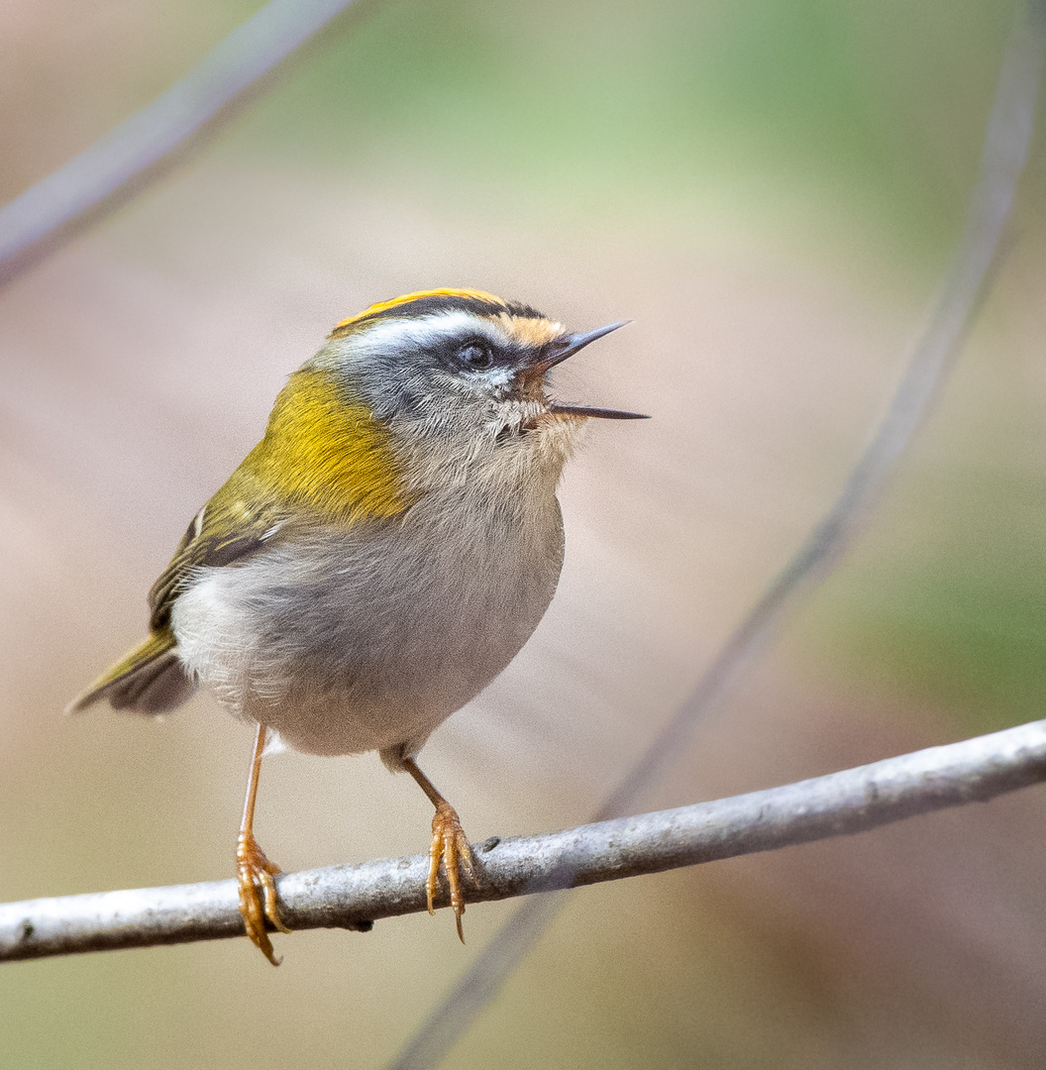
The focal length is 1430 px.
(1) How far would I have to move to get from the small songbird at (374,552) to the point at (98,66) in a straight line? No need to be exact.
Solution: 6 cm
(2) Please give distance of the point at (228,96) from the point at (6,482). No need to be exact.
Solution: 4 cm
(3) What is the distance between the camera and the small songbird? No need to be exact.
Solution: 12 cm
